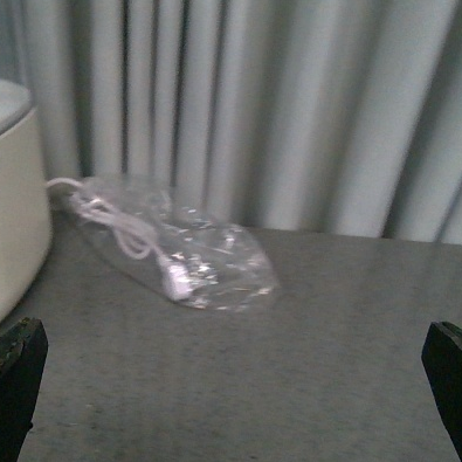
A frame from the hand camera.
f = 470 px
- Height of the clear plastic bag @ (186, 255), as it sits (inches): 2
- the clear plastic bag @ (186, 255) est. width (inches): 4
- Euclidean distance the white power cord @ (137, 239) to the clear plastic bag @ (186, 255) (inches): 3
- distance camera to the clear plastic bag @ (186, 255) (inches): 17
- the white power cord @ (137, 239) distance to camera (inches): 19
